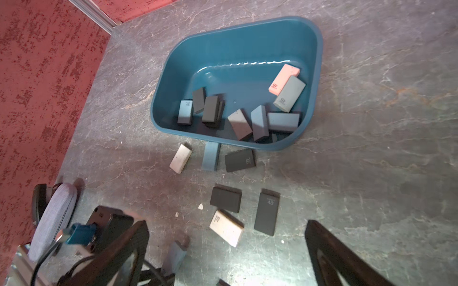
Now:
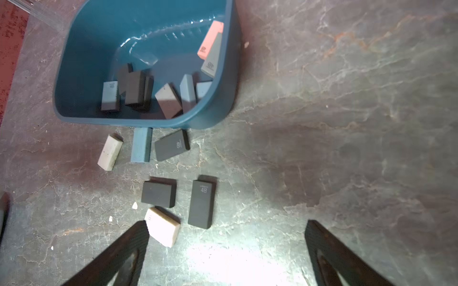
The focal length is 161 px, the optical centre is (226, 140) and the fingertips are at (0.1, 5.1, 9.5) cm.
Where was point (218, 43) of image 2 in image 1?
[292, 84]
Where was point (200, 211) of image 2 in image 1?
[267, 220]
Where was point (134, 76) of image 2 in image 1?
[212, 100]
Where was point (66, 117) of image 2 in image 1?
[159, 127]
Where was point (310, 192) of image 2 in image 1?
[371, 218]
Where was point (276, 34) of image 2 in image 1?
[340, 81]
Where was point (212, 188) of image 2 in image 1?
[277, 202]
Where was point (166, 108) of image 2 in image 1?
[238, 129]
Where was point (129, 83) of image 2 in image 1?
[206, 104]
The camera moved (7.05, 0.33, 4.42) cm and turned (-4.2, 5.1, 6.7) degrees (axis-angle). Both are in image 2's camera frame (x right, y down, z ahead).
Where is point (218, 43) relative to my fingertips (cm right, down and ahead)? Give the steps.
Match in image 1: (292, 84)
Lens distortion: small
With the camera's turn undone = (292, 84) rotated by (4.2, -5.1, -6.7) degrees = (270, 66)
Disparity in x = 270 - 218 = 52 px
Pixels from centre = 270 - 226 = 44 px
Depth = (focal length · move right - pixels from centre · move ahead) / disparity = (161 · 7.05 - 44 · 4.42) / 52 = (1135.05 - 194.48) / 52 = 940.57 / 52 = 18.1 cm
Right of the camera ≈ -0.9 cm
Down from the camera ≈ -10.2 cm
From the fingertips = (right, down, depth) - fingertips = (-0.9, -10.2, 18.1) - (0.1, 5.1, 9.5) = (-1.0, -15.3, 8.6) cm
Would the fingertips close on that exact spot? no
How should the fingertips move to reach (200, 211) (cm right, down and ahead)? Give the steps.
Match in image 1: (267, 220)
Lens distortion: small
With the camera's turn undone = (267, 220) rotated by (4.2, -5.1, -6.7) degrees = (259, 200)
Disparity in x = 259 - 200 = 59 px
Pixels from centre = 259 - 226 = 33 px
Depth = (focal length · move right - pixels from centre · move ahead) / disparity = (161 · 7.05 - 33 · 4.42) / 59 = (1135.05 - 145.86) / 59 = 989.19 / 59 = 16.8 cm
Right of the camera ≈ -2.7 cm
Down from the camera ≈ 6.9 cm
From the fingertips = (right, down, depth) - fingertips = (-2.7, 6.9, 16.8) - (0.1, 5.1, 9.5) = (-2.8, 1.8, 7.3) cm
Would the fingertips close on that exact spot? no
